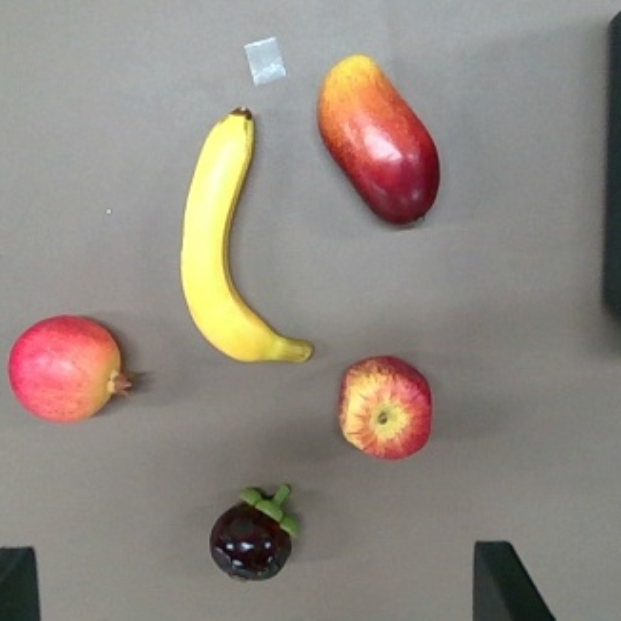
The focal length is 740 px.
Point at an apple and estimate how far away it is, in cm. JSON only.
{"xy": [383, 389], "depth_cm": 50.8}
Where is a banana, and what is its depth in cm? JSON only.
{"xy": [231, 326], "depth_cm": 53.5}
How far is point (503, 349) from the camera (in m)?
0.563
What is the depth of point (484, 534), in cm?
58.5
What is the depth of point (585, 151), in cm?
54.0
